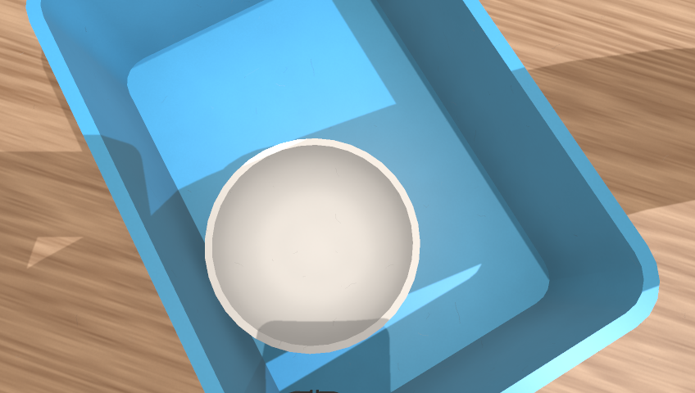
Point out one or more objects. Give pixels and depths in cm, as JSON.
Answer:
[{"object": "bowl", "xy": [312, 246], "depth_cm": 20.5}, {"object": "bin", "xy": [391, 94], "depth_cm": 22.5}]

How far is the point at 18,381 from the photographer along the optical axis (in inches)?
7.80

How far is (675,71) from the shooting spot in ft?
0.765

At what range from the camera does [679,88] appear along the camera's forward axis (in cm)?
23.1

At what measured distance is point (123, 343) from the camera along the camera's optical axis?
202 millimetres

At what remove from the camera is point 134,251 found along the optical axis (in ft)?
0.690

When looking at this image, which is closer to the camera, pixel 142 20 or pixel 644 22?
pixel 142 20

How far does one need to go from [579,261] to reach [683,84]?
0.431 ft

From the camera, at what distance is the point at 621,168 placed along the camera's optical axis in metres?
0.222

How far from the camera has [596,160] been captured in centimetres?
22.3

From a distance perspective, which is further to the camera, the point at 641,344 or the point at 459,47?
the point at 641,344

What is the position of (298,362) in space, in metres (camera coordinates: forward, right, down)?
(0.199, -0.022, 0.076)

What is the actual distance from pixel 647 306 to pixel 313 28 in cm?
19.3

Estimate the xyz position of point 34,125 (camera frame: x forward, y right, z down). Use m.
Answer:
(0.222, -0.160, -0.036)

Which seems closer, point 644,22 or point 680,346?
point 680,346

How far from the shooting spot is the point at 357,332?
0.176 metres

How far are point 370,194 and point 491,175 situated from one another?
0.063 meters

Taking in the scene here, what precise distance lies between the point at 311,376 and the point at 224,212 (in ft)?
0.277
